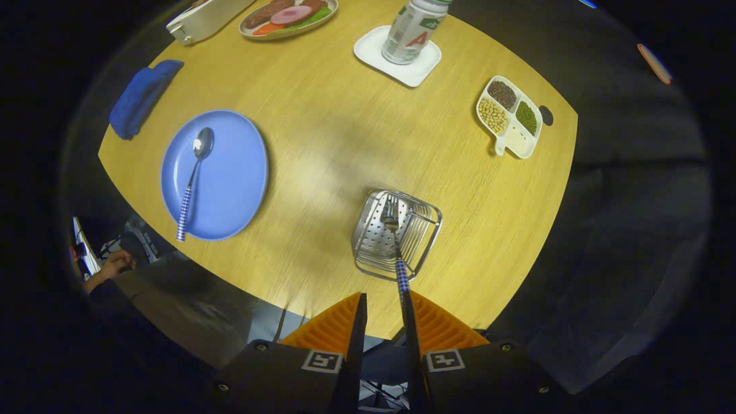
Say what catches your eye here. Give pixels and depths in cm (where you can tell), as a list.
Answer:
- spoon (187, 202)
- white square coaster (415, 74): 30.0 cm
- white divided tray (512, 116): 31.8 cm
- wire cutlery holder (375, 234)
- bottle (416, 24)
- white oblong box (211, 10)

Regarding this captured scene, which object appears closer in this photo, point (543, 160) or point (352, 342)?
point (352, 342)

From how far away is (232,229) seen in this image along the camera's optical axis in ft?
0.903

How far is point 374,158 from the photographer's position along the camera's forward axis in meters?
0.317

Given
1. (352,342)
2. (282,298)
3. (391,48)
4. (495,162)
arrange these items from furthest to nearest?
(495,162), (282,298), (391,48), (352,342)

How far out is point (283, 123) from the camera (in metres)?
0.292

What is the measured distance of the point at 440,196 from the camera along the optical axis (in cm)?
33.8

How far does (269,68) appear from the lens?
276 millimetres

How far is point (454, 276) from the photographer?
0.358m

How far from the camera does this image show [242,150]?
0.916ft

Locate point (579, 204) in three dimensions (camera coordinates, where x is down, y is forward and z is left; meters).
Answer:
(-0.011, 0.518, -0.737)

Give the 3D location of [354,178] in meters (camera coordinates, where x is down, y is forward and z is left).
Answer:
(-0.047, 0.316, 0.020)

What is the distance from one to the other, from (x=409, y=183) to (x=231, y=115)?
298 millimetres

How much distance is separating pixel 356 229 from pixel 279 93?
0.885 ft

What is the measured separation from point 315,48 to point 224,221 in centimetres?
35.5

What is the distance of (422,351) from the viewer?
73mm

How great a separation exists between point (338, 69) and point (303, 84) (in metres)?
0.063

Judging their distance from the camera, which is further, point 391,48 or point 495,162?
point 495,162
